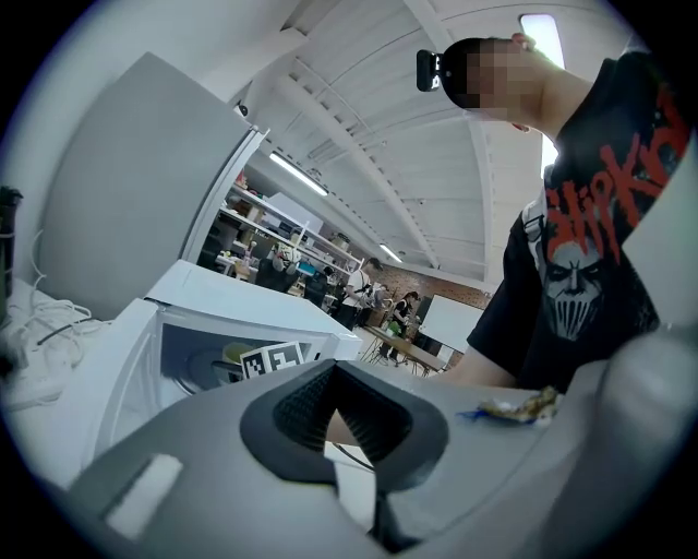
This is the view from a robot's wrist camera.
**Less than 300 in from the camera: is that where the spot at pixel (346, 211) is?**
yes

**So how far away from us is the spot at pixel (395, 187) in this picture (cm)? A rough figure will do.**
From where the picture was taken, the spot at pixel (395, 187) is about 254 cm away.

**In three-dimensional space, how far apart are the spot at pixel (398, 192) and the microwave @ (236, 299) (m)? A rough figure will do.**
A string stretched from the spot at pixel (398, 192) to the microwave @ (236, 299) would measure 2.99 m.

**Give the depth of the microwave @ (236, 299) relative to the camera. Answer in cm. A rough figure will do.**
The microwave @ (236, 299) sits 29 cm from the camera.

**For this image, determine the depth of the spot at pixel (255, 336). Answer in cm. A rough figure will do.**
The spot at pixel (255, 336) has a depth from the camera of 25 cm.

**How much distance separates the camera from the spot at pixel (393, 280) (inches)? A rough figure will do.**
The spot at pixel (393, 280) sits 220 in from the camera.

